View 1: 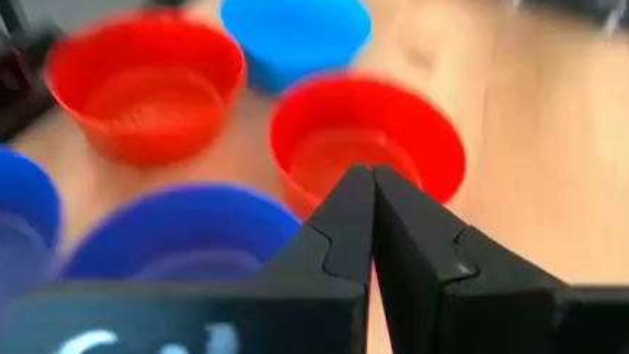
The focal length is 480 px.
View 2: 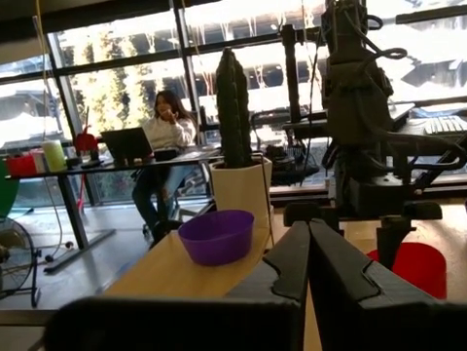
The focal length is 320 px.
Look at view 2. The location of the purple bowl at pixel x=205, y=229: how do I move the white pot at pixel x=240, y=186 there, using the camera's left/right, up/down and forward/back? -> 5.3 cm to the left, 7.4 cm down, 7.5 cm back
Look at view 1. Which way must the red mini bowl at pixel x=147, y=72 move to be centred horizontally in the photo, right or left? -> right
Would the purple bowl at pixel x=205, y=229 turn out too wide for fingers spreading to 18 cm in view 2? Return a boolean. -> false
